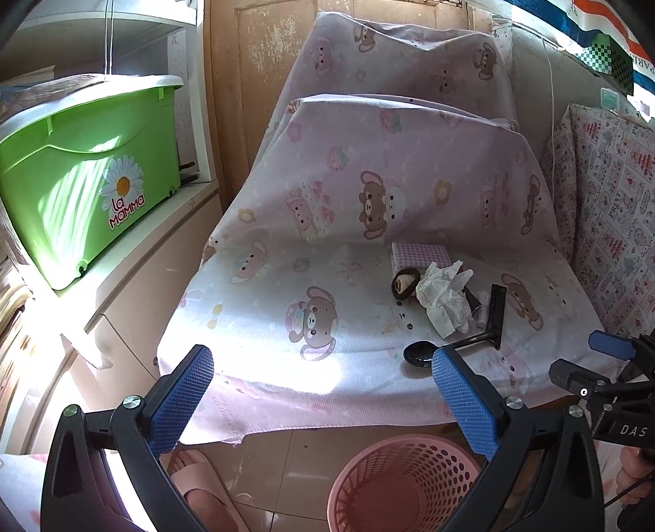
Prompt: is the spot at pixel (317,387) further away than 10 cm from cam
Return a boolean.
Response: true

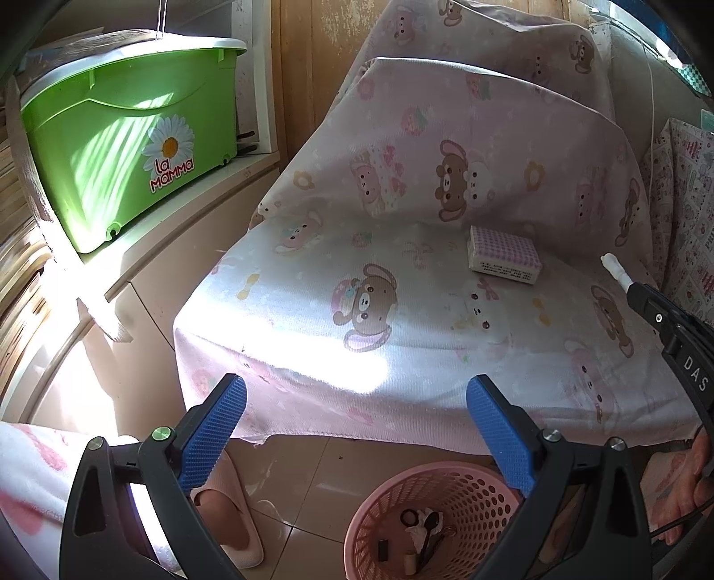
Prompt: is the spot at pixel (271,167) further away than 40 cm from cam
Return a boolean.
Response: true

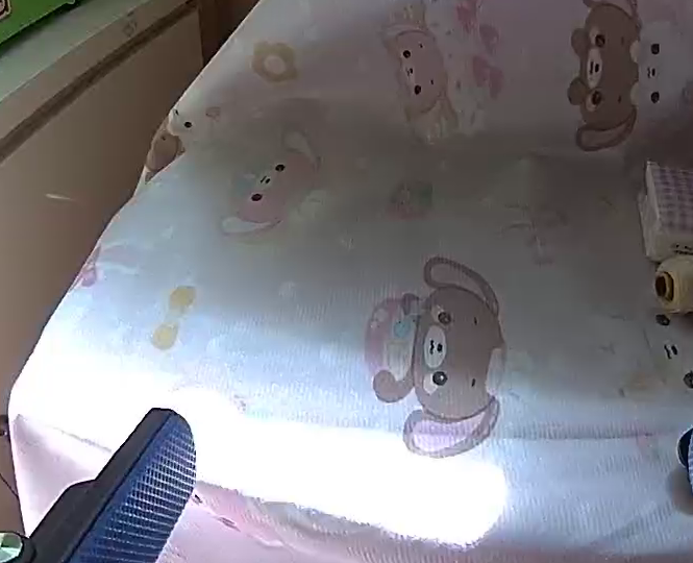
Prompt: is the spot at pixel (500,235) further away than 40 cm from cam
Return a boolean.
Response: false

